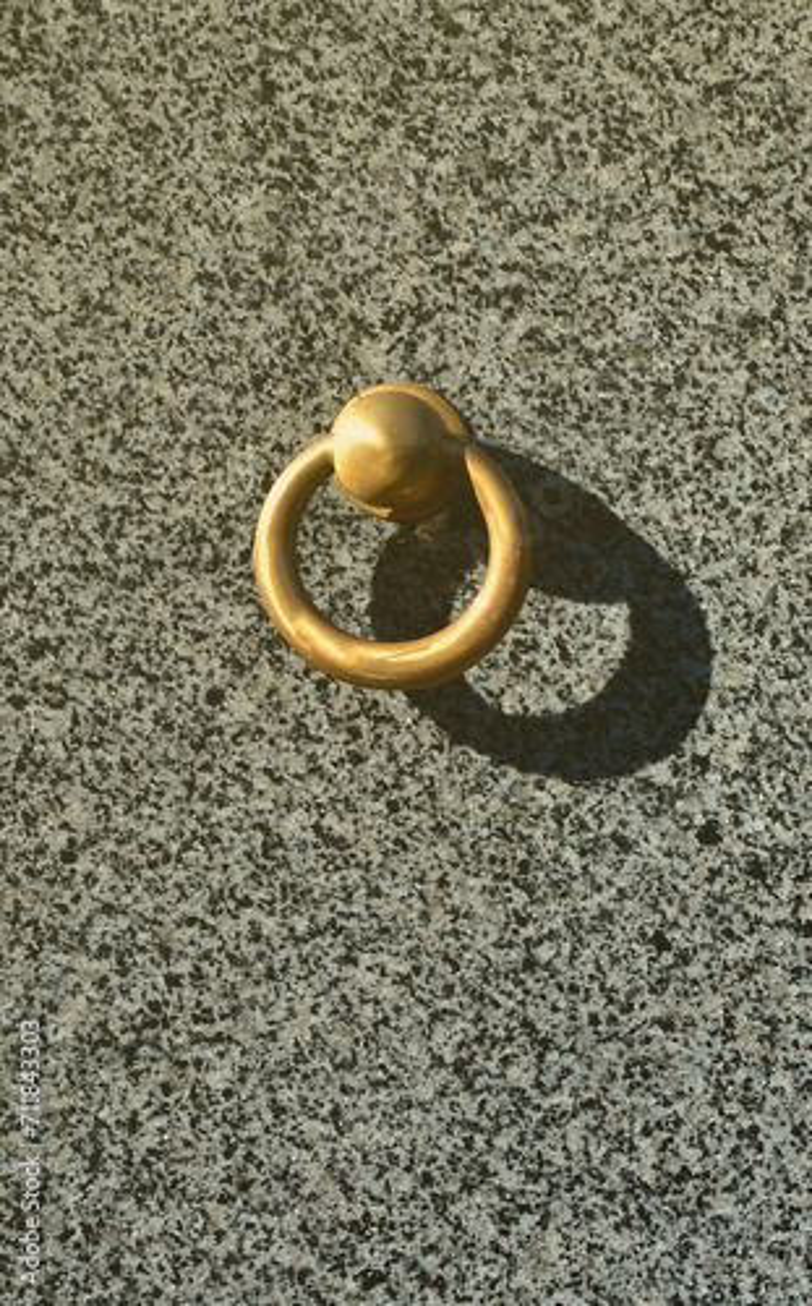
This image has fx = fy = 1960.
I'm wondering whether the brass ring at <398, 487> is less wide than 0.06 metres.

No

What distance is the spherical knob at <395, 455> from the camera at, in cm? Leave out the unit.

56.3

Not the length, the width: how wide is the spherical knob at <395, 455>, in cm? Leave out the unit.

3.6

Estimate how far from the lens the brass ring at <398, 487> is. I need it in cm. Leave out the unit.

56.8

